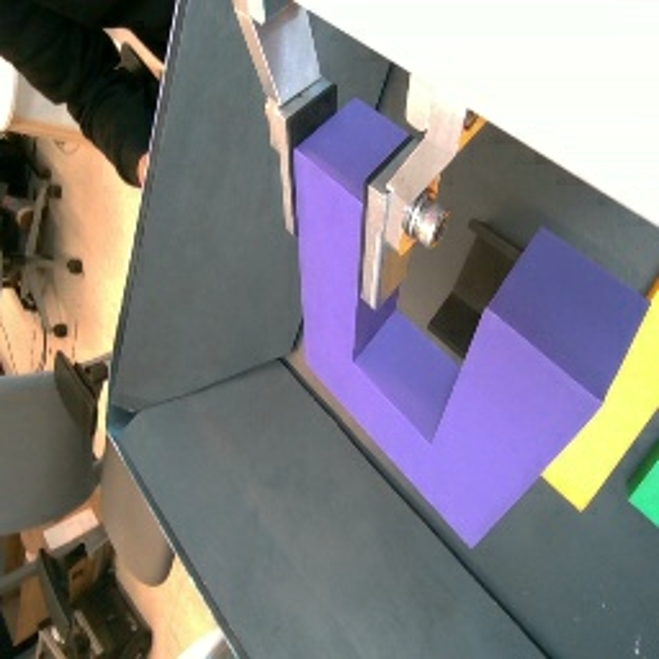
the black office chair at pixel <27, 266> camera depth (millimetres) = 2187
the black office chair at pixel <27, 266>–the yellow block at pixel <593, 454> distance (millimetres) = 2644
